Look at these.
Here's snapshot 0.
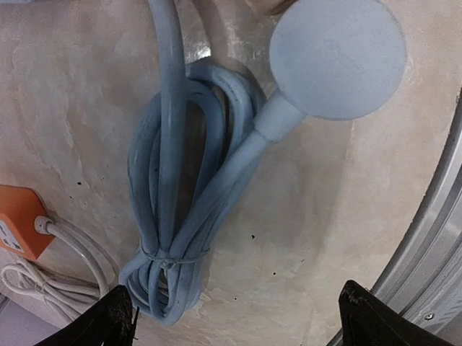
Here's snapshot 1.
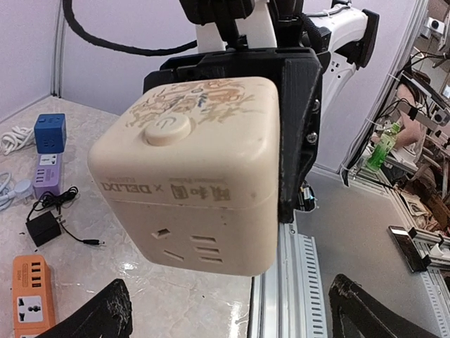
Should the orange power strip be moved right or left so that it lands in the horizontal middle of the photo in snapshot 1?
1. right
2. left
1.
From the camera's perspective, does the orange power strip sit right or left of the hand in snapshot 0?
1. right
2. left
2.
